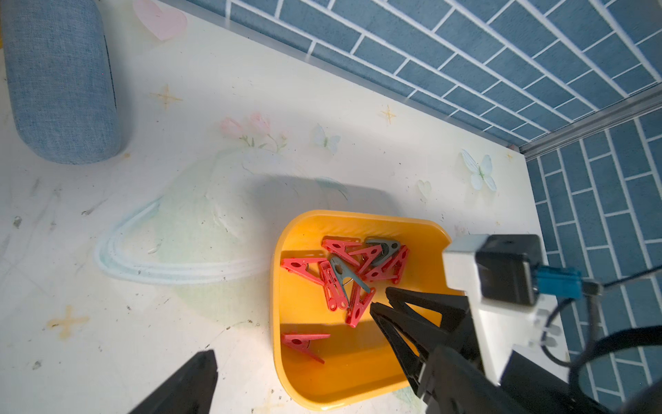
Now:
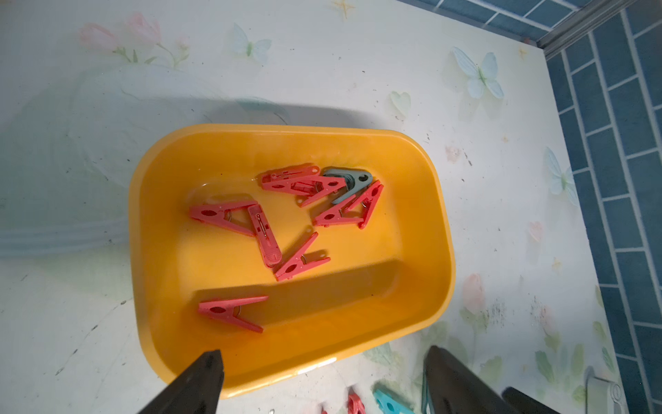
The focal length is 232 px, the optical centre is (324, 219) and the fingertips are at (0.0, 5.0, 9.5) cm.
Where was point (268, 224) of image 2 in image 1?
[335, 277]
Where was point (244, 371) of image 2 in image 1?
[313, 394]
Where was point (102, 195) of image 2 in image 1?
[223, 242]
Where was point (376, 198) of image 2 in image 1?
[405, 260]
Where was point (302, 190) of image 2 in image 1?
[353, 251]
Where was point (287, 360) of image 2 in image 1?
[342, 391]
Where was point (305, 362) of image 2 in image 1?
[355, 395]
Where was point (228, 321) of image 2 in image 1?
[303, 351]
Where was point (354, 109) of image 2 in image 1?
[392, 192]
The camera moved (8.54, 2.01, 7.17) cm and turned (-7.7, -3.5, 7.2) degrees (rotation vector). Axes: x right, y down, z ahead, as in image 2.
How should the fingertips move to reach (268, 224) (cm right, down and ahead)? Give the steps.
In image 1: (335, 277)
Lens distortion: small
Corrected for the turn = (335, 277) rotated by (7.7, 3.5, -7.2) degrees = (354, 242)
Parallax in x = 354 - 268 = 86 px
Pixels from centre = 354 - 324 = 30 px
Depth = (focal length * move right - pixels from centre * move ahead) / parallax = (232 * 8.54 - 30 * 7.17) / 86 = (1981.28 - 215.1) / 86 = 1766.18 / 86 = 20.5 cm
Right of the camera = (x - centre x) * depth / focal length = (268 - 324) * 20.5 / 232 = -4.9 cm
Down from the camera = (y - centre y) * depth / focal length = (224 - 219) * 20.5 / 232 = 0.4 cm
Offset = (right, down, depth) - fingertips = (-4.9, 0.4, 20.5) - (0.0, 5.0, 9.5) = (-4.9, -4.6, 11.0) cm
Between the fingers? no
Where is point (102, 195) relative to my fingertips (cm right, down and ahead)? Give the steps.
In image 1: (223, 242)
Lens distortion: small
Corrected for the turn = (223, 242) rotated by (7.7, 3.5, -7.2) degrees = (242, 222)
Parallax in x = 242 - 102 = 140 px
Pixels from centre = 242 - 324 = -82 px
Depth = (focal length * move right - pixels from centre * move ahead) / parallax = (232 * 8.54 - (-82) * 7.17) / 140 = (1981.28 - (-587.94)) / 140 = 2569.22 / 140 = 18.4 cm
Right of the camera = (x - centre x) * depth / focal length = (102 - 324) * 18.4 / 232 = -17.6 cm
Down from the camera = (y - centre y) * depth / focal length = (195 - 219) * 18.4 / 232 = -1.9 cm
Offset = (right, down, depth) - fingertips = (-17.6, -1.9, 18.4) - (0.0, 5.0, 9.5) = (-17.6, -6.9, 8.9) cm
Between the fingers? no
